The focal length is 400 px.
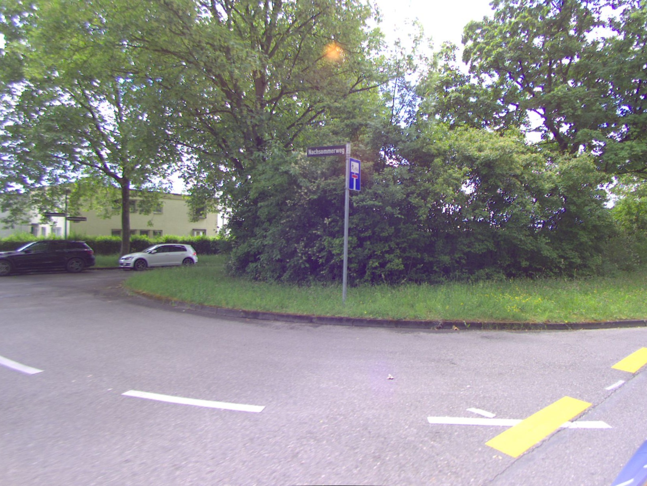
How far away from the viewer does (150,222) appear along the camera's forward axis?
125 feet

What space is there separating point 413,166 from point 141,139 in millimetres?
8009

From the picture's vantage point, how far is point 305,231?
10831 millimetres

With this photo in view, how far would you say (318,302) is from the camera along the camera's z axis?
8.17m

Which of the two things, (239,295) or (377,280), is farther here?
(377,280)

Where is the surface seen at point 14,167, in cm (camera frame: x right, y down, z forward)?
(-1480, -351, 1982)

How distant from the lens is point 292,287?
31.6 ft

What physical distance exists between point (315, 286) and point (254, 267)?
366cm

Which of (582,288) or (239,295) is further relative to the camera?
(582,288)

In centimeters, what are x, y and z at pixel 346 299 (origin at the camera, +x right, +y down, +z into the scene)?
(44, 104, 773)

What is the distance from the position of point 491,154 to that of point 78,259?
20.3 metres

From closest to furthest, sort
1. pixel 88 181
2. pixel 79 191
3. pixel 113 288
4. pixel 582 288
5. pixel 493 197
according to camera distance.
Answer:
pixel 582 288 < pixel 493 197 < pixel 113 288 < pixel 79 191 < pixel 88 181

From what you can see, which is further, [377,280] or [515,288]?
[377,280]

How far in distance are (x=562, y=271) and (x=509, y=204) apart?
3660 millimetres

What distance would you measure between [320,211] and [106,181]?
24.7 metres

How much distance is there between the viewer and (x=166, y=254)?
23.6m

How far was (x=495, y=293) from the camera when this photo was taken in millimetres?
8314

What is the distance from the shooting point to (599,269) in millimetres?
13252

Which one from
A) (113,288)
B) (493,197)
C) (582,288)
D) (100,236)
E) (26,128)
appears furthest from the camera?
(100,236)

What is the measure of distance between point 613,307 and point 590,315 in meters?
0.91

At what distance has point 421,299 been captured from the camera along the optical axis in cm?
813

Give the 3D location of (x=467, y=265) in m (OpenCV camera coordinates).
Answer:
(4.08, 0.61, 11.24)

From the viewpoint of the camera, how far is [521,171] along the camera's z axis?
34.3 feet
